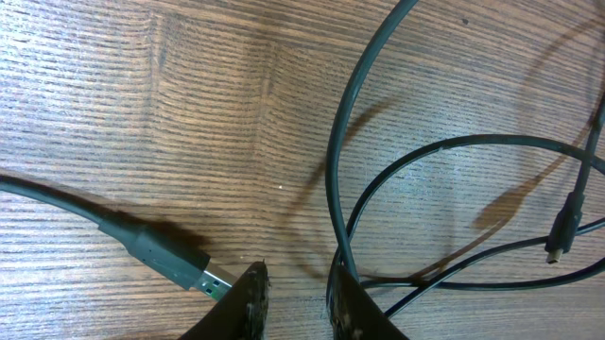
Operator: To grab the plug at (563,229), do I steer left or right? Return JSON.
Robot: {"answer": "right"}
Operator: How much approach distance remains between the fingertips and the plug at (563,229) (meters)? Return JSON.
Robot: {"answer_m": 0.063}
